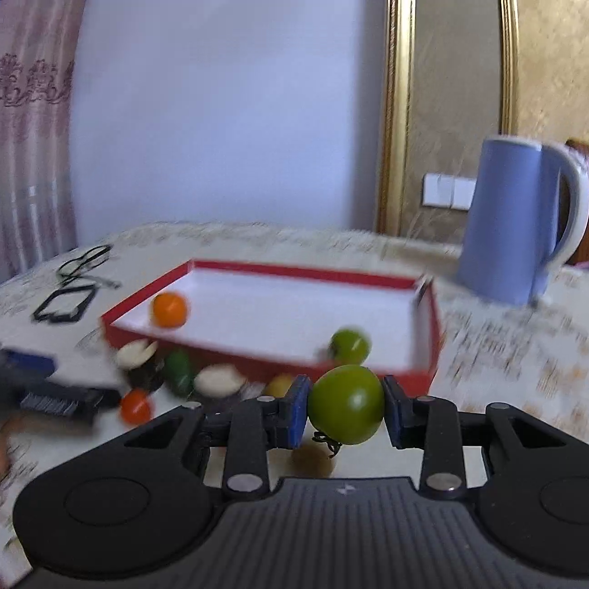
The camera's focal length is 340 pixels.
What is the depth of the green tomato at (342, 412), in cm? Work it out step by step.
Actual span ≈ 2.9 cm
Edge pixels: (330, 437), (365, 367)
Apparent span = √((365 − 330)² + (437 − 367)²) = 78 px
Distance from the camera = focal length × actual span ÷ apparent span = 340 × 2.9 ÷ 78 = 12.6 cm
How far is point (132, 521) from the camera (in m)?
0.039
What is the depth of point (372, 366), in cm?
28.8
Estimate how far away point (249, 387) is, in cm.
25.3
